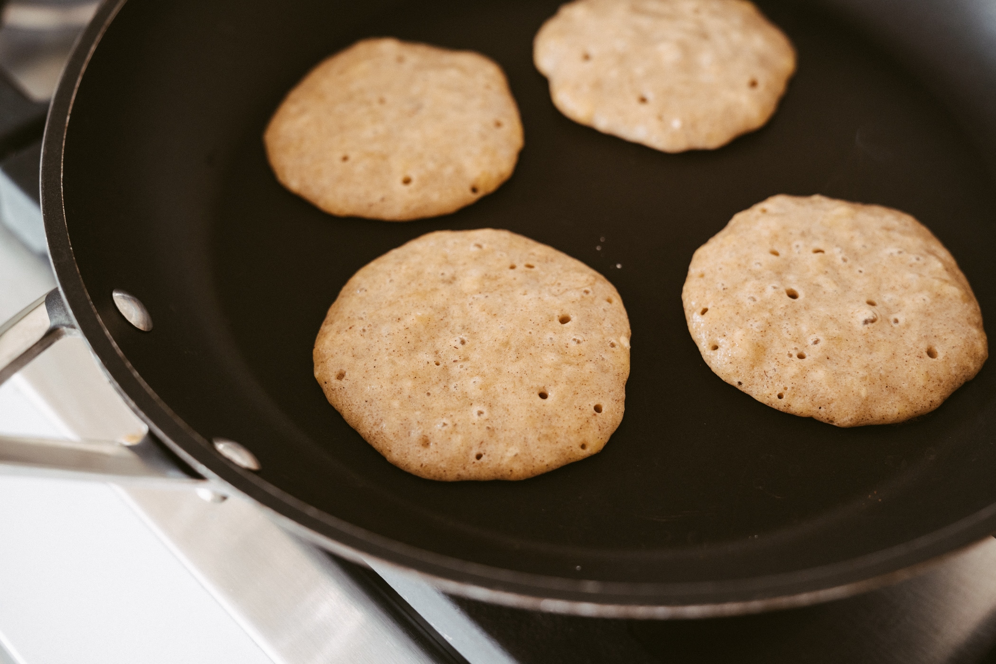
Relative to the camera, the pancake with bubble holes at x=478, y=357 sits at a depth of 313 mm.
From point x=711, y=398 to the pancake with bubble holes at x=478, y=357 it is 71 mm.
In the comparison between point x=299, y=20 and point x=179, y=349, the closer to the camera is point x=179, y=349.
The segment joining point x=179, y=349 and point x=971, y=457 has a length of 232 mm.
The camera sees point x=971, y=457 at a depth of 301 mm.
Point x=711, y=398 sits 316 mm from the camera.
